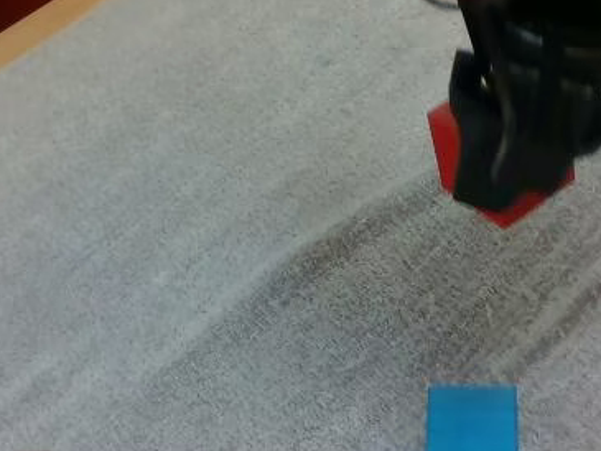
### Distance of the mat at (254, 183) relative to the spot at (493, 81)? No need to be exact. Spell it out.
Three hundred ten millimetres

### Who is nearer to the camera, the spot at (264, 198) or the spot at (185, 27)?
The spot at (264, 198)

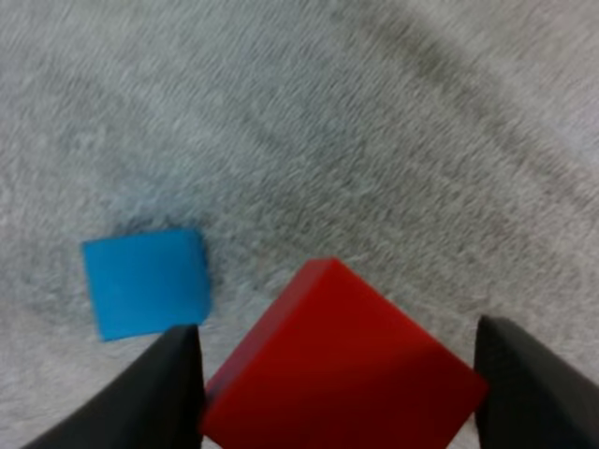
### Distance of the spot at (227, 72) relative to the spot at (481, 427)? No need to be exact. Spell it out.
One hundred ninety-two millimetres

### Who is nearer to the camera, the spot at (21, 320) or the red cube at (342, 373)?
The red cube at (342, 373)

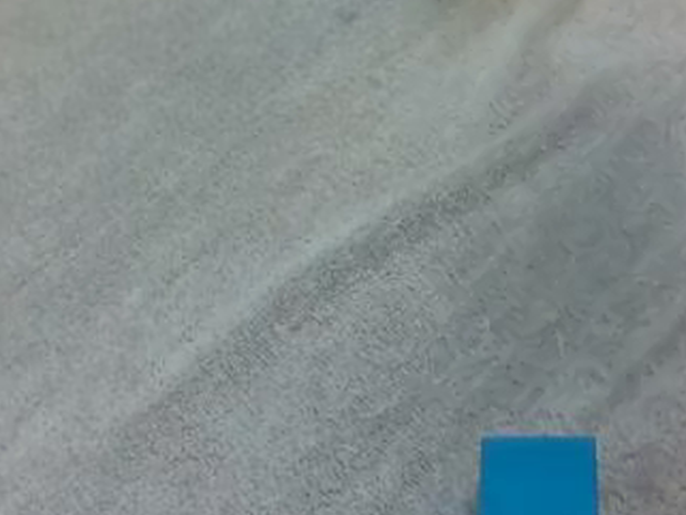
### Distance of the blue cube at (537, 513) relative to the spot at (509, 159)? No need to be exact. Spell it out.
Two hundred eight millimetres

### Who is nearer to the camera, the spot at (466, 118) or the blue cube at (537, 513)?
The blue cube at (537, 513)

